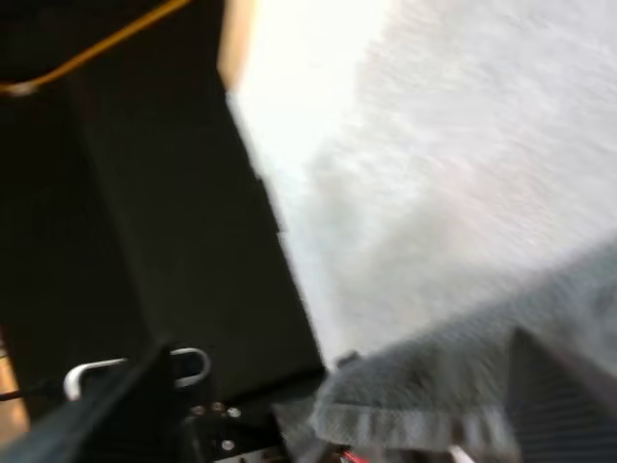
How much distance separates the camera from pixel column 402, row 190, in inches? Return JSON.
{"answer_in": 16}
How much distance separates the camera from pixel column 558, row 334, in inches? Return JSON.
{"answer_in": 11}
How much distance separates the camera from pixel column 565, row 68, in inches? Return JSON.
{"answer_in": 9}
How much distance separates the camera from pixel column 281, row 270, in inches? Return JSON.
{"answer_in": 42}
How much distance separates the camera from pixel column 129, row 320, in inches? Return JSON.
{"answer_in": 46}
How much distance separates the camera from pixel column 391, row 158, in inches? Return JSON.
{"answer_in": 16}
